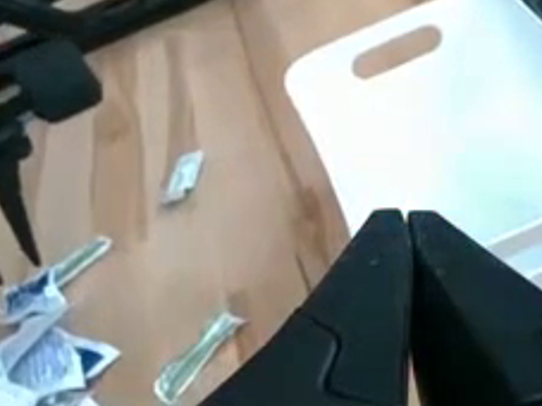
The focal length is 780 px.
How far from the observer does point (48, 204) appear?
59.5 cm

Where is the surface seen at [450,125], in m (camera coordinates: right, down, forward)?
(0.112, -0.048, 0.472)

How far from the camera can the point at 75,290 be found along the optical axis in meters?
0.51

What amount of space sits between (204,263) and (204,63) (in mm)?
253

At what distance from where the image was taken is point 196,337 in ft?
1.42

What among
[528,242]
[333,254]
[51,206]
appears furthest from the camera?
[51,206]

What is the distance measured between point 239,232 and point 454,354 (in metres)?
0.41

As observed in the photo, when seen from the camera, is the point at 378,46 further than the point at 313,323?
Yes

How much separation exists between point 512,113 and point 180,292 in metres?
0.22

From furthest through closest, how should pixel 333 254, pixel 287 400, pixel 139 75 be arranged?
pixel 139 75 → pixel 333 254 → pixel 287 400

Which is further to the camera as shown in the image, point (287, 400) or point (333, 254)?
point (333, 254)

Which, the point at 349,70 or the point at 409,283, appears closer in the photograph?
the point at 409,283

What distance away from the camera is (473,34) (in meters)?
0.45

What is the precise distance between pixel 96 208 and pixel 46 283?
0.07 metres

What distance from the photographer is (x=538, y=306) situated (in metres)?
0.07

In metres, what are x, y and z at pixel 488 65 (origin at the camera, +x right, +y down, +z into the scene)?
(0.132, -0.083, 0.456)

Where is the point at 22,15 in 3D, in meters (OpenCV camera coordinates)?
(-0.237, -0.181, 0.756)

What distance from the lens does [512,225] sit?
39.8cm

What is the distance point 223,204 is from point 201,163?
0.06 m

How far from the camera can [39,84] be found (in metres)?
0.45

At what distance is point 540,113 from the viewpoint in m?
0.43

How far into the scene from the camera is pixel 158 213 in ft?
1.75

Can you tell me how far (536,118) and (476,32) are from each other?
0.06 metres
